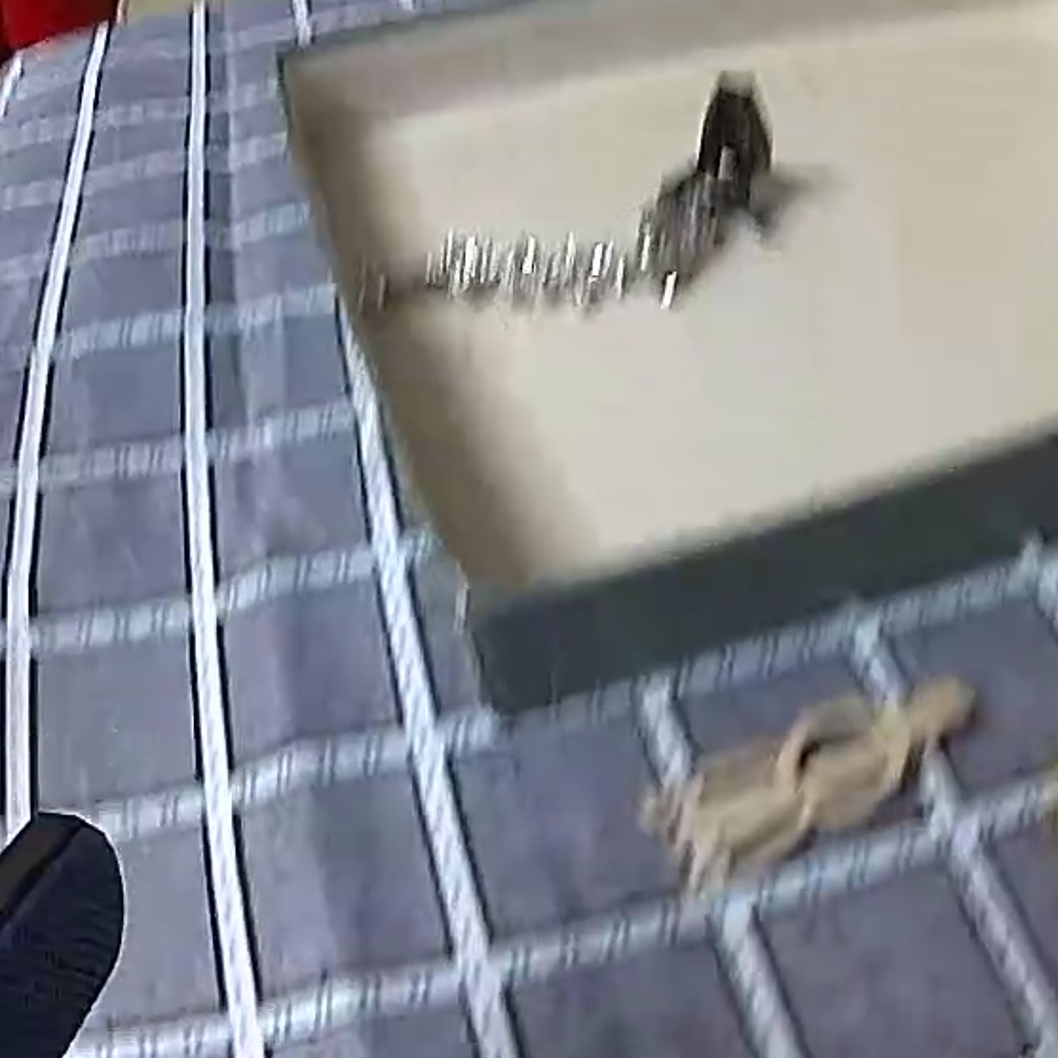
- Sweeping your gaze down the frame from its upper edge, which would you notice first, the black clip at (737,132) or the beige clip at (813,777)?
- The black clip.
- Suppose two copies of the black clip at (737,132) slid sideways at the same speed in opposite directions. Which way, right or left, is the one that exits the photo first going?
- Right.
